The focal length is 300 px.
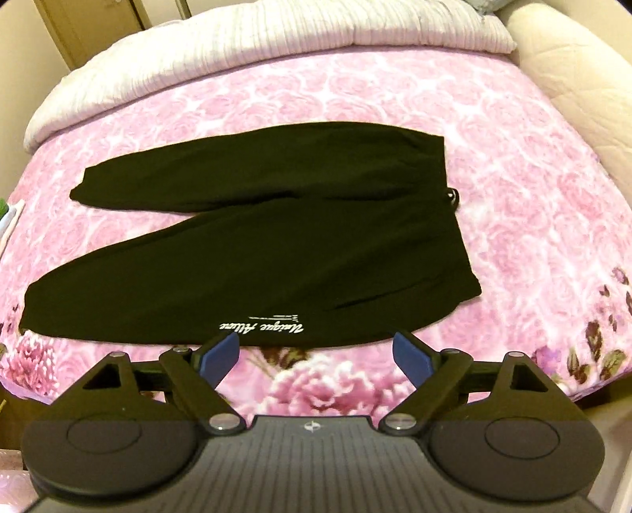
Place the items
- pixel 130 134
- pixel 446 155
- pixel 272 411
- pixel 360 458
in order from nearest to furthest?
pixel 360 458
pixel 272 411
pixel 446 155
pixel 130 134

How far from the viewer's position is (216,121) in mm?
644

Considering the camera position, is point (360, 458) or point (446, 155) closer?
point (360, 458)

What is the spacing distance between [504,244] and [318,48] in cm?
78.2

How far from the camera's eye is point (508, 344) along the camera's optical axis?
1.022 feet

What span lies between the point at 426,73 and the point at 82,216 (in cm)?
97.0

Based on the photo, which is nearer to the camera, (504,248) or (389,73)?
(504,248)

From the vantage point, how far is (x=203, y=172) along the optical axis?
21.14 inches

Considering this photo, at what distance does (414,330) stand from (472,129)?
454mm

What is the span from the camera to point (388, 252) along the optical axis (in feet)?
1.30

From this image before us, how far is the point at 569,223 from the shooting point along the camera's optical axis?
371 millimetres

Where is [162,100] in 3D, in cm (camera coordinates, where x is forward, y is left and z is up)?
(76.1, 49.2, 50.9)

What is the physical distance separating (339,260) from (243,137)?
0.36 meters

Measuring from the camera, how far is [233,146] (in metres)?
0.56

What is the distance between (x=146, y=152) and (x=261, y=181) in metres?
0.38

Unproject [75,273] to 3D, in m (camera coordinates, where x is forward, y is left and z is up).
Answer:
(0.461, 0.495, -0.028)

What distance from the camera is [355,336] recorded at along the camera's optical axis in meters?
0.35

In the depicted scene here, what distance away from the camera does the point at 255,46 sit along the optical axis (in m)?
0.72

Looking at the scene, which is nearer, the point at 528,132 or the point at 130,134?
the point at 528,132

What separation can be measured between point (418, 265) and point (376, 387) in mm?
169

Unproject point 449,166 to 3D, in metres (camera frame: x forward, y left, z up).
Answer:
(0.476, -0.239, 0.163)

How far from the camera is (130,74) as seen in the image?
2.422 feet

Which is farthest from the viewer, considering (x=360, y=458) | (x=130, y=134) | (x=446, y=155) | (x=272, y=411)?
(x=130, y=134)
